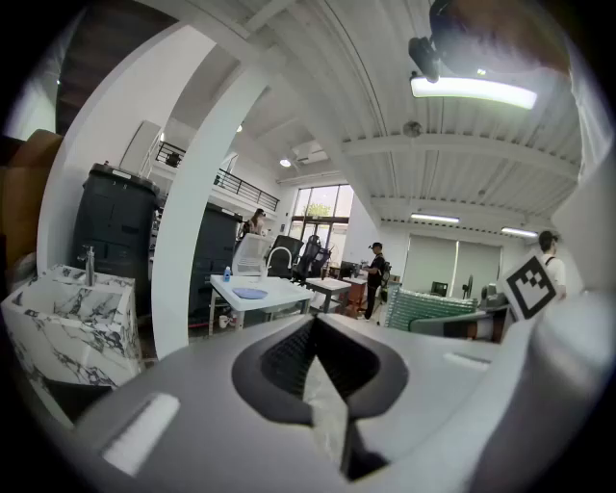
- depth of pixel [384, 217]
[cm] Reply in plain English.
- Pixel [384, 217] sits 475.2 cm from the camera.
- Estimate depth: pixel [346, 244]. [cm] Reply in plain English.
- The range from the camera to pixel [346, 244] is 553.1 cm.
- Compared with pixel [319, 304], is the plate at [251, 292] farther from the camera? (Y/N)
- N
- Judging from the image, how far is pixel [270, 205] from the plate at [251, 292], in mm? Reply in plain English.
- The distance of pixel [270, 205] from the plate at [251, 292] is about 7280 mm.
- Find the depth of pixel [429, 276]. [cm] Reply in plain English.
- Relative to the camera, pixel [429, 276] sits at a depth of 402.5 cm.
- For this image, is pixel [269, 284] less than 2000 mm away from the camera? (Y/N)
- Y
